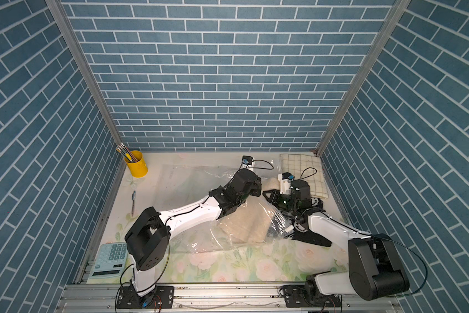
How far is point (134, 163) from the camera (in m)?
1.05
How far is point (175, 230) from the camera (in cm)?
48.2
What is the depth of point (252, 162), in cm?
72.2
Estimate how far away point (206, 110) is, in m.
1.05
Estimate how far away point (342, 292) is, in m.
0.55
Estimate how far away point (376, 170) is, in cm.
83.5
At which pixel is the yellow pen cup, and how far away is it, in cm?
(138, 168), 105.4 cm
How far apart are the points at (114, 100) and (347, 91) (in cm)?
113.0
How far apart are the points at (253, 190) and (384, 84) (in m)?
0.67
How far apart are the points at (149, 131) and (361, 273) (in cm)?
107.5
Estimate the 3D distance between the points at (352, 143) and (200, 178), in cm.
76.7
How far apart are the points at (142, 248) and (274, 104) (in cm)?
88.2
